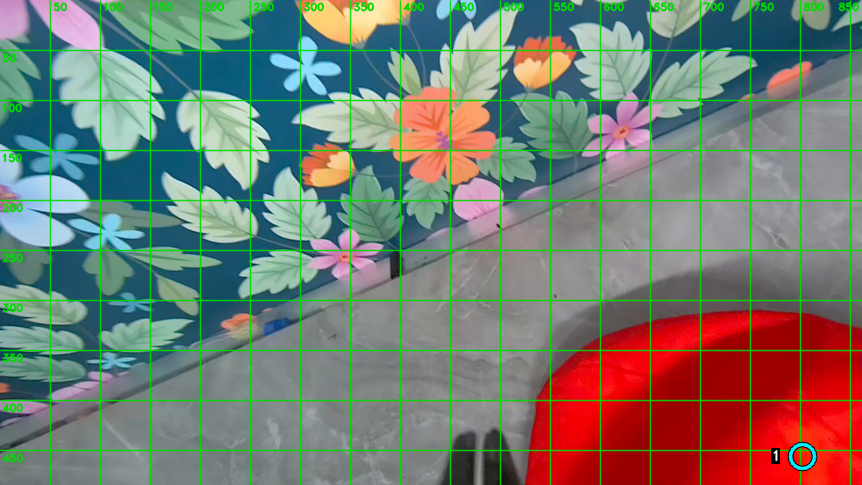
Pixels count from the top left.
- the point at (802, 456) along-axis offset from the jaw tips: 0.037m
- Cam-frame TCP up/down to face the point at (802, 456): down
